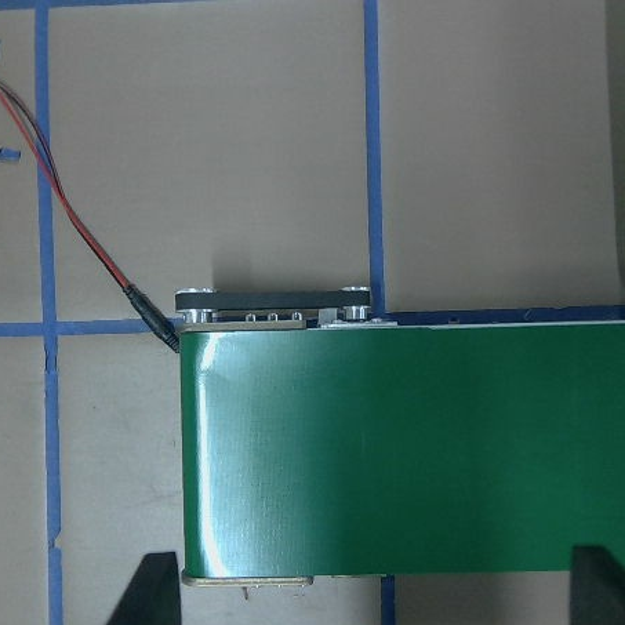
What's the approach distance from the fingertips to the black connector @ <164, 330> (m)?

0.302 m.

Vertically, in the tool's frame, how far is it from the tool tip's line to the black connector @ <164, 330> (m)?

0.026 m up.

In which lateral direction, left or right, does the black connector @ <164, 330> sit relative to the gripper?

Left.

